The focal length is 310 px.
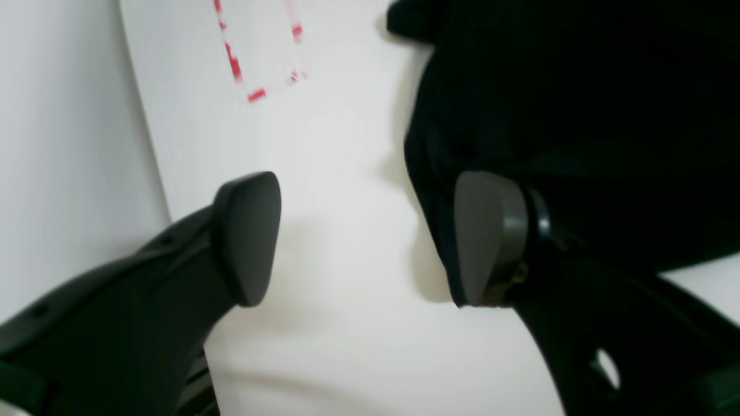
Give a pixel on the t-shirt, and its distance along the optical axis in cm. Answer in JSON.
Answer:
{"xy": [577, 115], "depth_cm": 18.5}

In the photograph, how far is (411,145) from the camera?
0.744ft

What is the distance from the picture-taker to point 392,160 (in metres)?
0.239

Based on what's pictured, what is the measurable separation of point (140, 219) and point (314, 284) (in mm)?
351

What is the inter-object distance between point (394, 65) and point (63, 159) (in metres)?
0.482

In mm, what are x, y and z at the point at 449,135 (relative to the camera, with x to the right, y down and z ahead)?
(50, -52, 216)

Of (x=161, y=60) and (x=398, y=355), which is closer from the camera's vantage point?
(x=398, y=355)

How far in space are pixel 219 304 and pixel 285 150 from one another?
222 millimetres

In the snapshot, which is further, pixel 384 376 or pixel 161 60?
pixel 161 60

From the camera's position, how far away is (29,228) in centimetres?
38.9

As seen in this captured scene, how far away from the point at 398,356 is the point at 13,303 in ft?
1.511

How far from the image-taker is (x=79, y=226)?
1.399 ft

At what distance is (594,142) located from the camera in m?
0.183

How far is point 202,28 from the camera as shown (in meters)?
0.315

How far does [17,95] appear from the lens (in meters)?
0.392

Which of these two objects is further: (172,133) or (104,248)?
(104,248)

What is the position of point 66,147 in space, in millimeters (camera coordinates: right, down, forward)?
(-427, -88, 426)

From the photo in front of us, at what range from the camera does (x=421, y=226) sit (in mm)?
233
